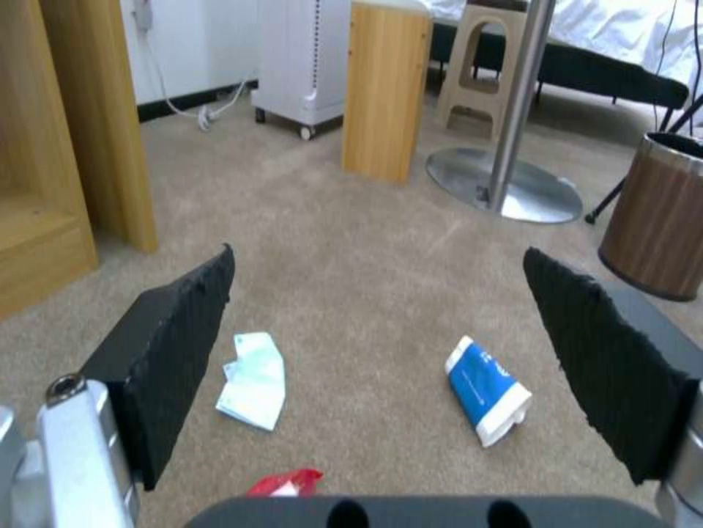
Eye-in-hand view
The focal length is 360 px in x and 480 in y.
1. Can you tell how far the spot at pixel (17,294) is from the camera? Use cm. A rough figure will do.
60 cm.
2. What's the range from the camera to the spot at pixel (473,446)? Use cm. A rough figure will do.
53 cm.
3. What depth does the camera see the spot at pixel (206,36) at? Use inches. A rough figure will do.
63 in.
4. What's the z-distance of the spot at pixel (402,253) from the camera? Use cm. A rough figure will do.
89 cm.
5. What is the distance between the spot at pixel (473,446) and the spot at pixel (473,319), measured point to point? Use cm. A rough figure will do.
25 cm.
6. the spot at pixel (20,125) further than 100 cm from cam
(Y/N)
N.
